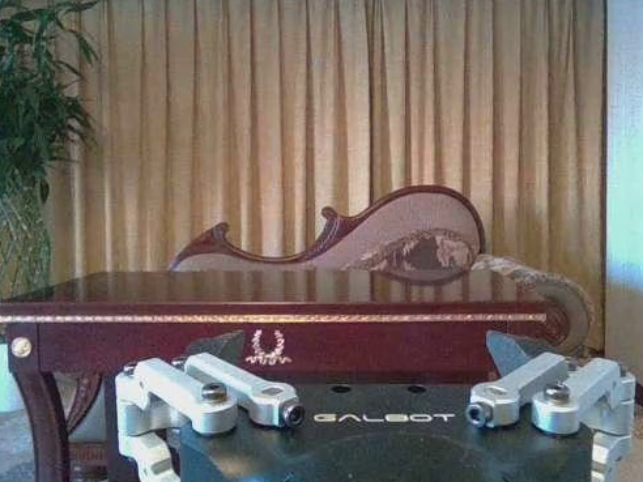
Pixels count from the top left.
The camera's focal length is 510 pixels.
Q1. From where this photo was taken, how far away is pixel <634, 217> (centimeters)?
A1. About 245.0 centimeters from the camera.

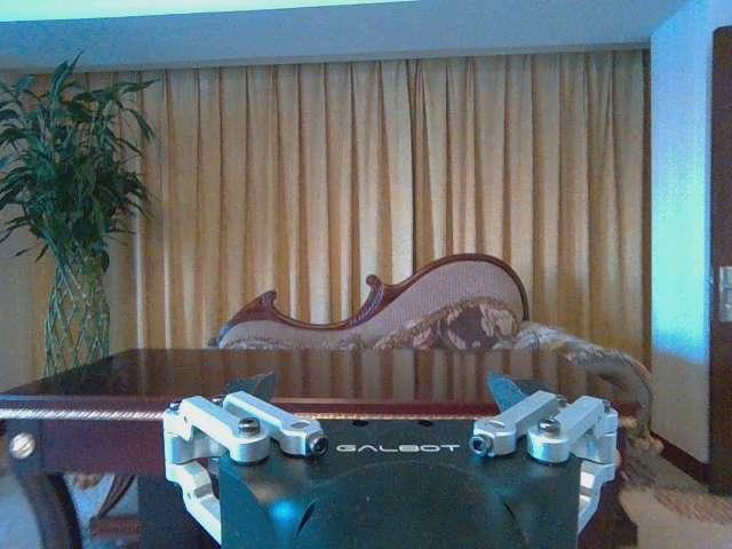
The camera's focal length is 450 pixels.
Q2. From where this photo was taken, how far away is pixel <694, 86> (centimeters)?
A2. About 207.1 centimeters from the camera.

